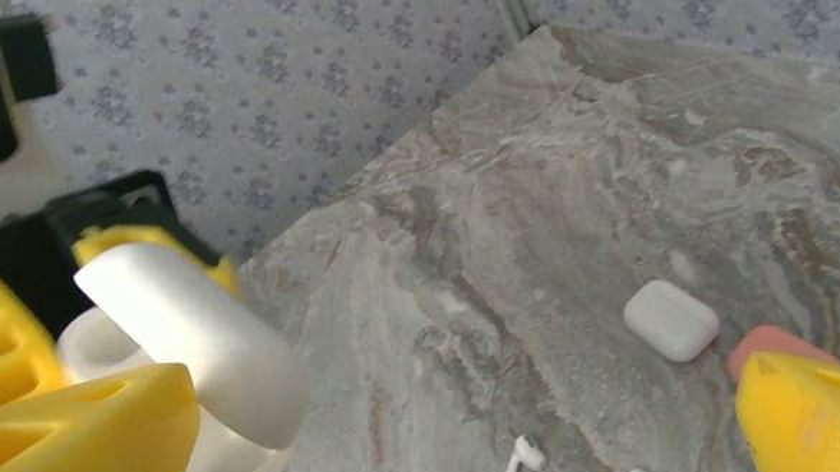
axial distance tip to the closed white case @ <671, 320> - 22 cm.
hand lateral shift for the closed white case @ <671, 320> - Right 14 cm.
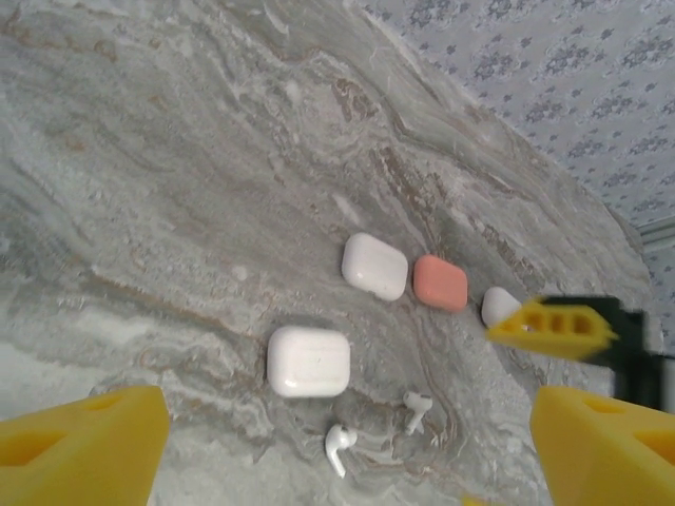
axial distance tip to the closed white charging case @ <307, 361> - 14 cm.
hand lateral shift for the closed white charging case @ <307, 361> - Left 2 cm.
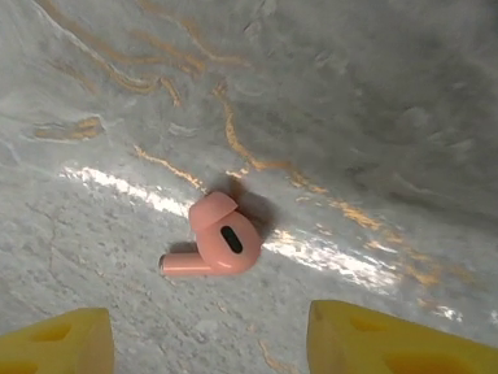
axial distance tip to the coral earbud - 3 cm.
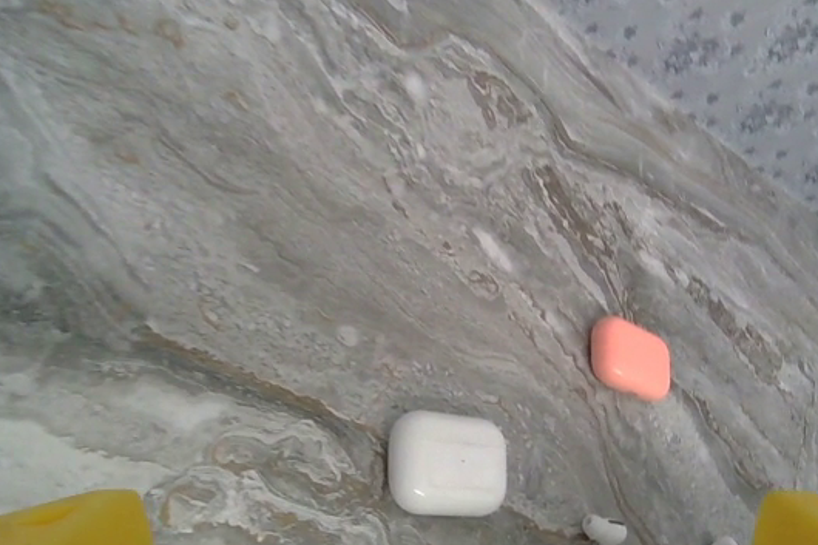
axial distance tip to the lone white case @ <446, 462> - 14 cm.
